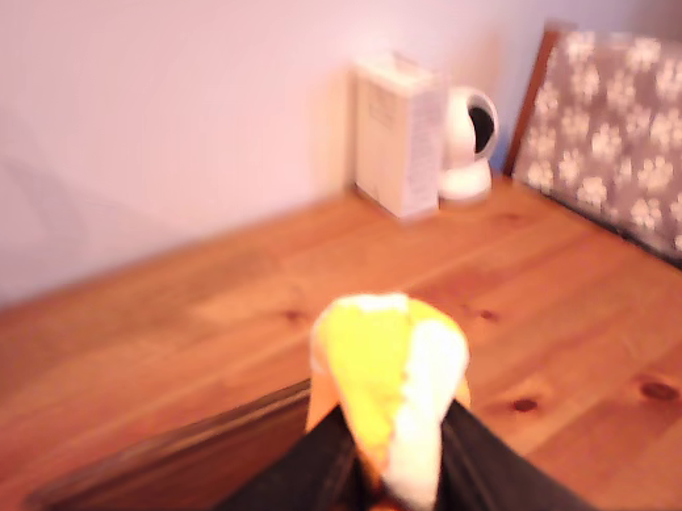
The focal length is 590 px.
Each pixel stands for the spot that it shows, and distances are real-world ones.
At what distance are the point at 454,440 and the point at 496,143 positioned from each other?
686 mm

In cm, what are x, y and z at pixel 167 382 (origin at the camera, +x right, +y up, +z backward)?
(-13.3, -9.8, -46.2)

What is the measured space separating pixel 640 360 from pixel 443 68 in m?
0.388

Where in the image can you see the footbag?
[397, 401]

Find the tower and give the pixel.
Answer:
(388, 365)

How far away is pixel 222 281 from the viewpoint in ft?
1.844

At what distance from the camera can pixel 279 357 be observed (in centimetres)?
48.0

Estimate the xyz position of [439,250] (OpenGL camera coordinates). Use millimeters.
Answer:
(100, 5, -598)

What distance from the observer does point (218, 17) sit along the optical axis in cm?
51.1

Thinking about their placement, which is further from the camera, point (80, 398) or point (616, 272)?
point (616, 272)

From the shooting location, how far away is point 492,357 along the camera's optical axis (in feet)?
1.559

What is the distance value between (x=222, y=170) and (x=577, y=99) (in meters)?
0.390

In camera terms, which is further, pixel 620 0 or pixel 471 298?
pixel 620 0

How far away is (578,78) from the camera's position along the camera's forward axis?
2.098 ft

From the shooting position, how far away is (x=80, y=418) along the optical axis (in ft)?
1.432

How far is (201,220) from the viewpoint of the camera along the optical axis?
1.994 feet

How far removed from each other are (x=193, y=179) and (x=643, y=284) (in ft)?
1.438

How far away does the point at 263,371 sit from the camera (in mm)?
470

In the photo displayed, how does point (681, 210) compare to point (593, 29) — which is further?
point (593, 29)
